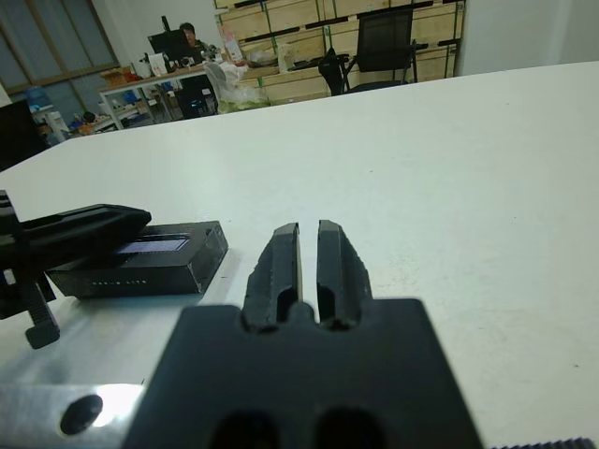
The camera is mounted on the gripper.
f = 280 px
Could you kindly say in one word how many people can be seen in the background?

One

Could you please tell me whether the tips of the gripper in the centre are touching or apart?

Slightly apart

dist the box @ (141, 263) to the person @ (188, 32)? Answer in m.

3.91

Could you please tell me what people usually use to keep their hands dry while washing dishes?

Rubber gloves

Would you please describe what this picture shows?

A dark gripper points across a white table with a black box on the left, and a desk, a chair and wooden crates are in the room behind.

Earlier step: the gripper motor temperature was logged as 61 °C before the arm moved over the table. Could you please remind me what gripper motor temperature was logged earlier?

The logged gripper motor temperature was 61 °C.

